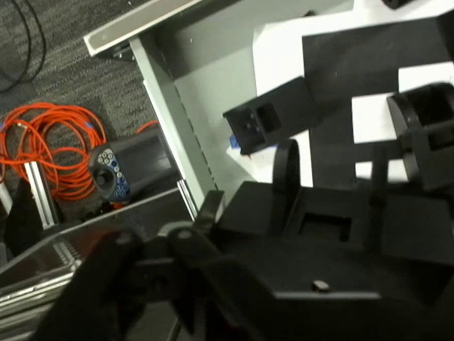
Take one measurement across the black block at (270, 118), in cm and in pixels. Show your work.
Real size ≈ 7.8 cm
Edges: (234, 136), (311, 99)
Size in the image = sqrt((311 - 234)^2 + (136 - 99)^2) = 85 px
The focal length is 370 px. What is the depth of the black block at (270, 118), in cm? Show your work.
Distance from the camera = focal length * real size / size in the image = 370 * 7.8 / 85 = 34.0 cm
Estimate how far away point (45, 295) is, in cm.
48.8
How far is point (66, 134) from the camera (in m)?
1.209
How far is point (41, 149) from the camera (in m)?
1.211
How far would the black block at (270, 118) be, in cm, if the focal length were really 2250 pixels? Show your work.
Distance from the camera = focal length * real size / size in the image = 2250 * 7.8 / 85 = 206.5 cm
